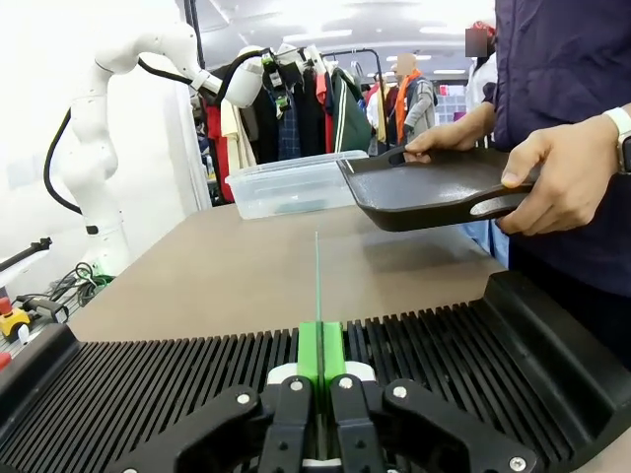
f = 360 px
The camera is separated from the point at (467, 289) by 0.353 m.
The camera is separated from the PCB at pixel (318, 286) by 0.419 m.
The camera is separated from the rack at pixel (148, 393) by 0.233 m.
